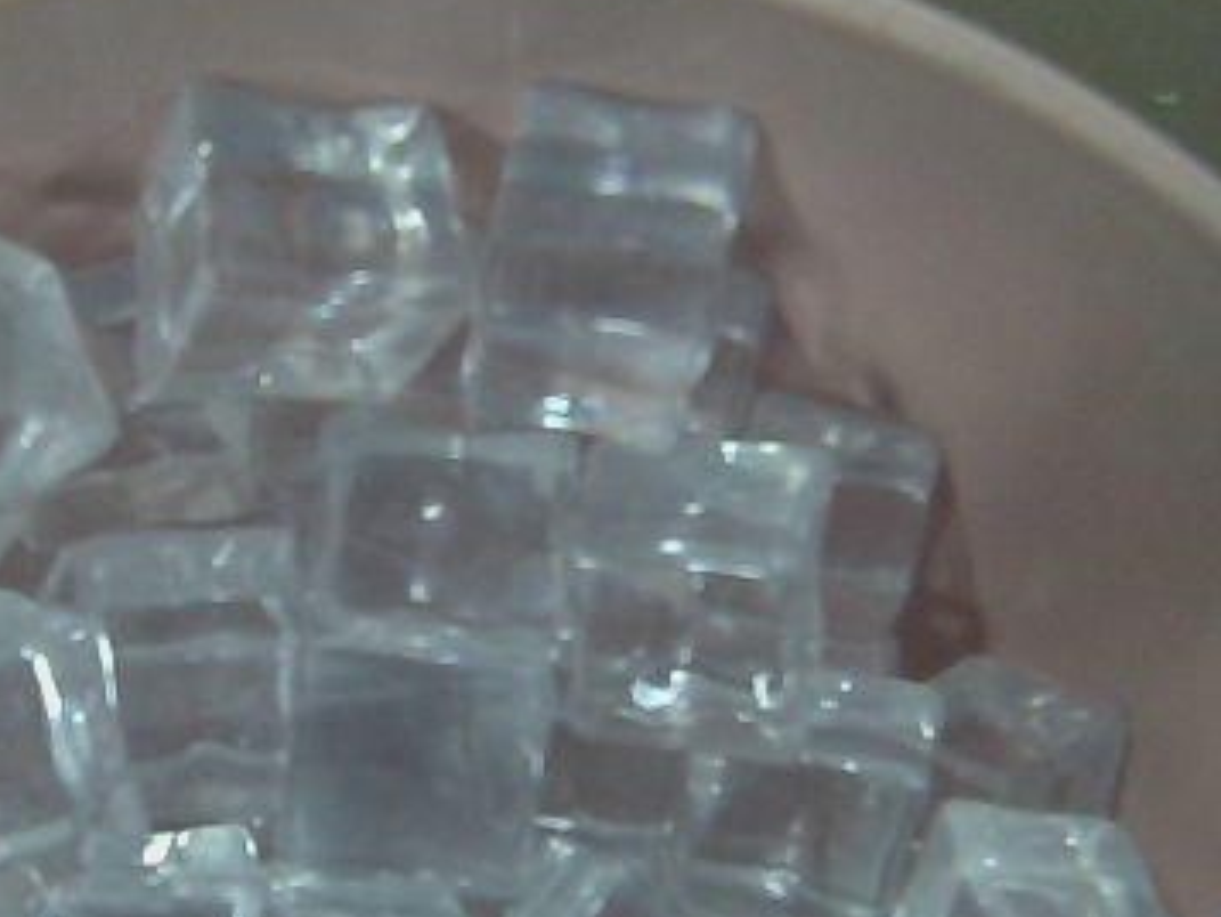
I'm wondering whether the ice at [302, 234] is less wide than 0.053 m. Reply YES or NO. YES
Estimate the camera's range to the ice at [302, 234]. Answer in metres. Somewhere near 0.13 m.
